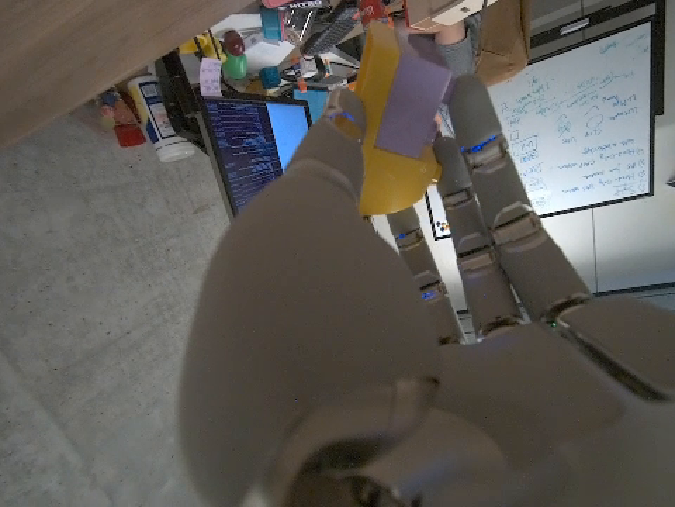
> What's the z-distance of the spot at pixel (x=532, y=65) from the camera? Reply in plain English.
Approximately 156.3cm.
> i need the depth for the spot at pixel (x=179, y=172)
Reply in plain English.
The camera is 129.5cm from the spot at pixel (x=179, y=172).
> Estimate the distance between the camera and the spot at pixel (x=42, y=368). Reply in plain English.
Approximately 81.6cm.
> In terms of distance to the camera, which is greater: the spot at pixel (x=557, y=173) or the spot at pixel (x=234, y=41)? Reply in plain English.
The spot at pixel (x=557, y=173) is farther.
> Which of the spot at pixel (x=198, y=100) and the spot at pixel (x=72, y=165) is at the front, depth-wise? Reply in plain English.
Looks like the spot at pixel (x=198, y=100).
